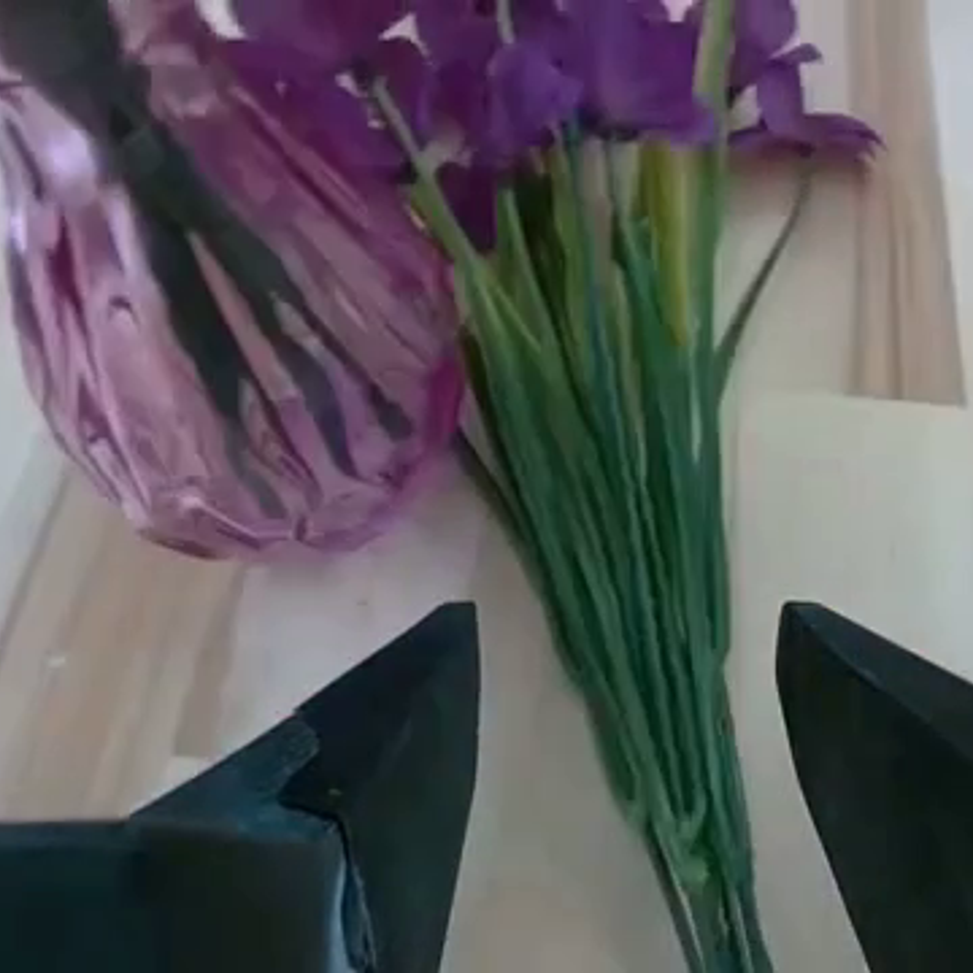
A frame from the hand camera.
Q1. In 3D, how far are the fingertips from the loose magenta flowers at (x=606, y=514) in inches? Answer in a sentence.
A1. The Euclidean distance from the gripper fingertips to the loose magenta flowers at (x=606, y=514) is 1.6 inches.

